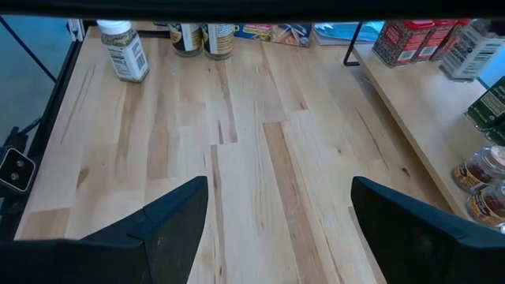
Operator: If you had to point to where the boxy red-lidded spice tin at (402, 35) is, would you point left or right of centre?
A: right
B: left
Robot: A
Operator: Is the horizontal gap from the green-lidded jar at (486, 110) to the left edge bigger than half the image width?
A: no
B: yes
Robot: B
Operator: To make more packing room between the gripper and the green-lidded jar, which direction should the green-lidded jar be pushed, as seen from the camera, left or right?
A: right
B: left
Robot: A
